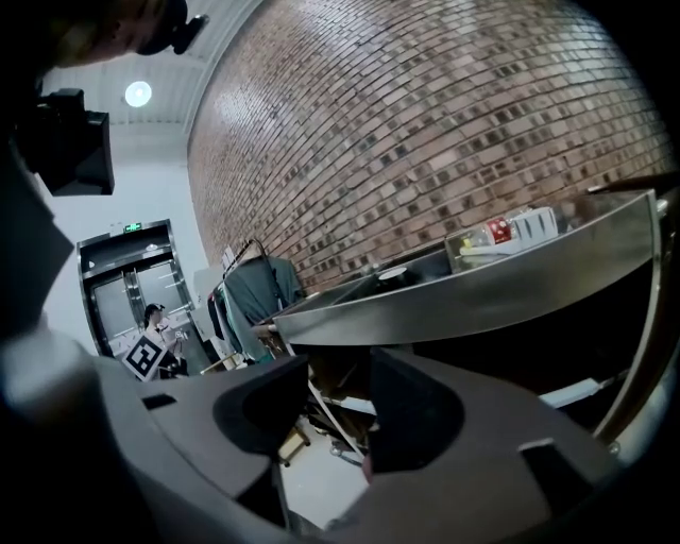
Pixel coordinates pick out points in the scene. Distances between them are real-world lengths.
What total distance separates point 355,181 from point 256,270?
76.3 cm

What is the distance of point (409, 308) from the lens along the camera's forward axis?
19.3 cm

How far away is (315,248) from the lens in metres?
0.95

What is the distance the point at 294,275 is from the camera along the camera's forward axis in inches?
43.43

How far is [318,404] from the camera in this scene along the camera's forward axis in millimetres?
447

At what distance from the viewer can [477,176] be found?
0.43 metres

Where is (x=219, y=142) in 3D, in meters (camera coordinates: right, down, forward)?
(-1.454, -1.511, 1.354)

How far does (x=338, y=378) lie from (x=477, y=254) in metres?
0.61

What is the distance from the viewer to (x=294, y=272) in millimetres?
1116

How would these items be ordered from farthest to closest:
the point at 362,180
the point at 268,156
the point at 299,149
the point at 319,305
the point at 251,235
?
the point at 251,235, the point at 268,156, the point at 299,149, the point at 362,180, the point at 319,305

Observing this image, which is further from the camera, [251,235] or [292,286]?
[251,235]

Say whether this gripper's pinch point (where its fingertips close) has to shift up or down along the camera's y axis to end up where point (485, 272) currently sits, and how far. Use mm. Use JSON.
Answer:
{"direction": "up", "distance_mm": 48}

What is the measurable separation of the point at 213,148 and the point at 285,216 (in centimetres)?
184.6

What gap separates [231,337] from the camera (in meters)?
0.99

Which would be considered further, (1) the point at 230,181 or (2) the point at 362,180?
(1) the point at 230,181

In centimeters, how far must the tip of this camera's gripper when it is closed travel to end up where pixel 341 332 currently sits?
17.1

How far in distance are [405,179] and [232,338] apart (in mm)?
1440

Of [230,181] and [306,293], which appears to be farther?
[230,181]

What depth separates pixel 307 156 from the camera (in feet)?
2.63

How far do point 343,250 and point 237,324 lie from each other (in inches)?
28.77

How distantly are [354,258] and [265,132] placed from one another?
116.9 cm

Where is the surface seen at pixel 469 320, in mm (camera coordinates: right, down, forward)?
(151, 61, 153)

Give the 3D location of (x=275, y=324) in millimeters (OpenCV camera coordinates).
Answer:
(-173, 152, 399)

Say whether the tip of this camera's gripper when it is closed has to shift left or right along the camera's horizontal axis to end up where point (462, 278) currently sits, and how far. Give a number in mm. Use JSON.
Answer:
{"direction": "right", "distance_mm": 142}

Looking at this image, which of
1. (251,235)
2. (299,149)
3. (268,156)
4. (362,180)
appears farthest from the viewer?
(251,235)

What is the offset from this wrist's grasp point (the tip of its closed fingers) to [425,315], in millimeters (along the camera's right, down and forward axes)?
(114, 6, 76)

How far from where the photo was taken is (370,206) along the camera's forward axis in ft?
2.29
